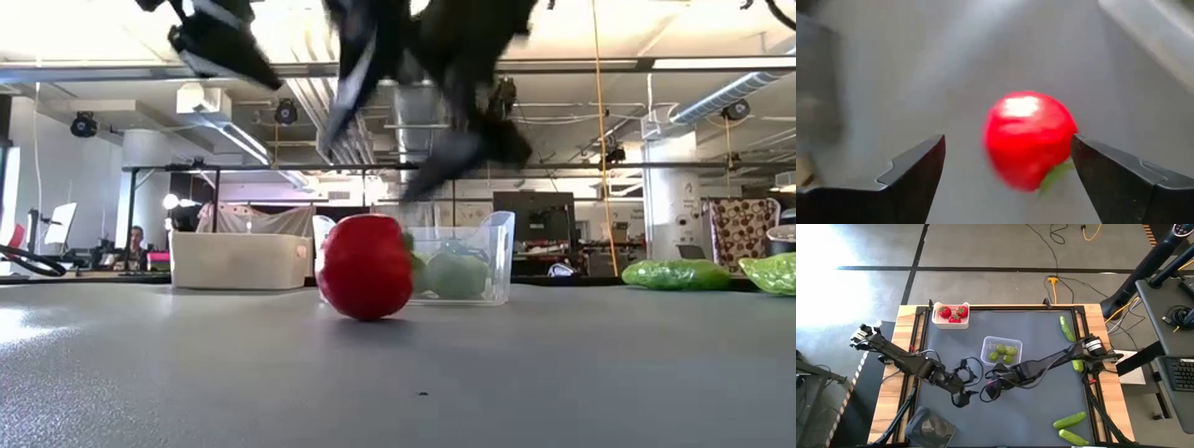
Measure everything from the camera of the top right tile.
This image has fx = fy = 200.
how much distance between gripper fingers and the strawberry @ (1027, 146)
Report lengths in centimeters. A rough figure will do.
It's 2 centimeters.
